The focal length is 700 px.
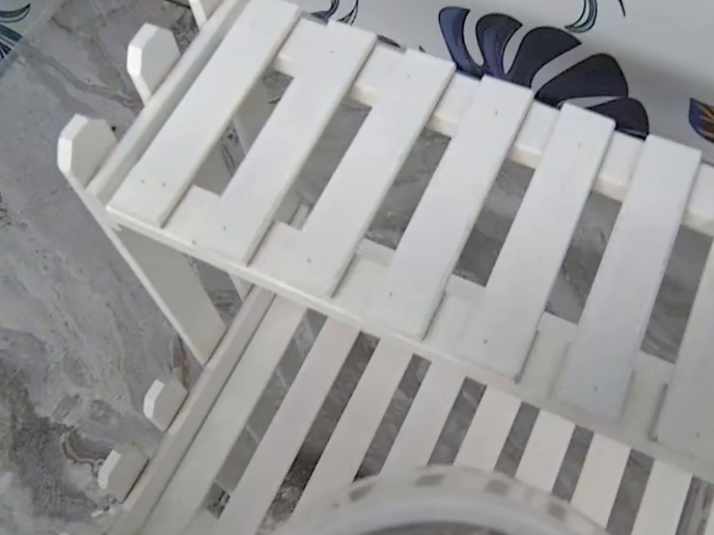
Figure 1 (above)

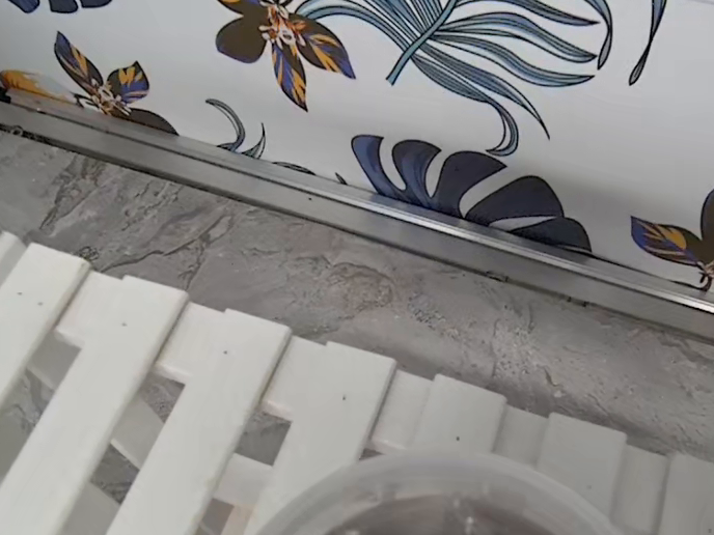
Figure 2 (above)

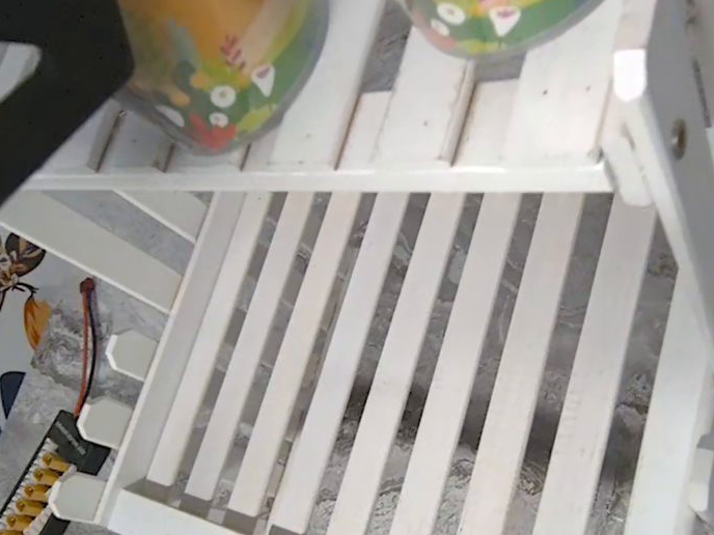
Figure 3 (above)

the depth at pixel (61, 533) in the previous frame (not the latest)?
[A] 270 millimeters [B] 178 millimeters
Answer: [B] 178 millimeters
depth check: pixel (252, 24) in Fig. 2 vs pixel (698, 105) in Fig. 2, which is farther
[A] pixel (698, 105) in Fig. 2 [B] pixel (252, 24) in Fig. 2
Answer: [B] pixel (252, 24) in Fig. 2
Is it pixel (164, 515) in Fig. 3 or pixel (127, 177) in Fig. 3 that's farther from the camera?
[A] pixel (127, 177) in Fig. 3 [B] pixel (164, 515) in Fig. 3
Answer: [B] pixel (164, 515) in Fig. 3
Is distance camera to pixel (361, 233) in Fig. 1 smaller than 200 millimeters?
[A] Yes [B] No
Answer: [B] No
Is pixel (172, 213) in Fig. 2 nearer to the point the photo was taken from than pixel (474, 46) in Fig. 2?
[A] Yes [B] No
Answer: [B] No
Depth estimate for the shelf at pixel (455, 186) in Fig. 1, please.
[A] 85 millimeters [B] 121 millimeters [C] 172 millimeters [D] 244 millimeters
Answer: [D] 244 millimeters
